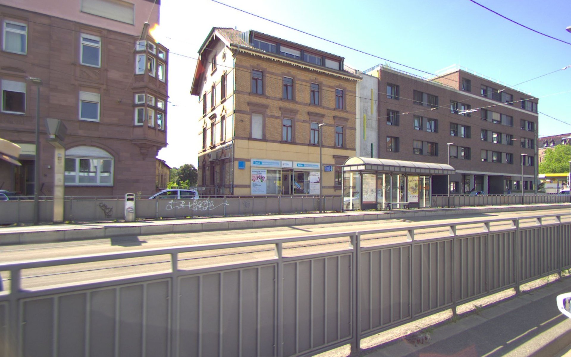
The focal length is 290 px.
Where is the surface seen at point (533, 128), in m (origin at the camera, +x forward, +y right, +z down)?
(52.31, 43.87, -8.90)

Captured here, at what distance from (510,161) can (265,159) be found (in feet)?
146

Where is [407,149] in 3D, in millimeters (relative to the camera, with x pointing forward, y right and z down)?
(34787, 14257, -3558)

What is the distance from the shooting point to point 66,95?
1823 centimetres

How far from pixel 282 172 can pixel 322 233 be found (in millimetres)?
22319

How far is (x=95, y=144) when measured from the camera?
19095 millimetres

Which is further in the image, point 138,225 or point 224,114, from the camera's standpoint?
point 224,114

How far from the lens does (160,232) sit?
379 inches

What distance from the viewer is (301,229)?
10.6m

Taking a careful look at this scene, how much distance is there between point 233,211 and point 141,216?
4.03 meters

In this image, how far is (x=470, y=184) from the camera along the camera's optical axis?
4232 centimetres

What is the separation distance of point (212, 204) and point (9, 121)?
14.0 m

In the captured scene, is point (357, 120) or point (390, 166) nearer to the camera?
point (390, 166)

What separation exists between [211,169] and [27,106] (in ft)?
49.0

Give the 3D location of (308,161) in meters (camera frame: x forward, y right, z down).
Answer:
(27.65, 1.93, -1.71)

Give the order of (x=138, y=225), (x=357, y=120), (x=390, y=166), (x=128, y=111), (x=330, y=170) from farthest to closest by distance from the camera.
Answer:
(x=357, y=120) > (x=330, y=170) > (x=128, y=111) > (x=390, y=166) > (x=138, y=225)

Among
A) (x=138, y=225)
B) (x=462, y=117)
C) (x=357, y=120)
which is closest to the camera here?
(x=138, y=225)

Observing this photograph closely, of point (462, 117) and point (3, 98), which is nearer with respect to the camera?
point (3, 98)

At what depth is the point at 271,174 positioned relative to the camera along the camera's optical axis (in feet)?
86.8

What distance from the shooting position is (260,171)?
2494cm

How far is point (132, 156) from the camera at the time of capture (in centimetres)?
2006

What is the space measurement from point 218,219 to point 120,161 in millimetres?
12625

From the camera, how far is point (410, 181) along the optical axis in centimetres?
2006
